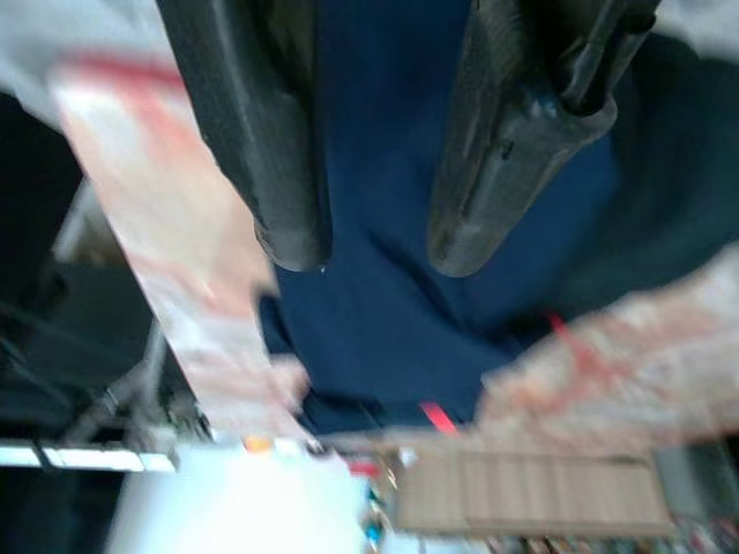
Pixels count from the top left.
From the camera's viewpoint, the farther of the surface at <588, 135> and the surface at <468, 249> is the surface at <468, 249>.
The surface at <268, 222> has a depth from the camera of 2.9 inches.
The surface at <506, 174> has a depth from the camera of 2.5 inches.
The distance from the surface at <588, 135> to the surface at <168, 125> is 7.9 inches.
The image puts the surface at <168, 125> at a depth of 8.4 inches.
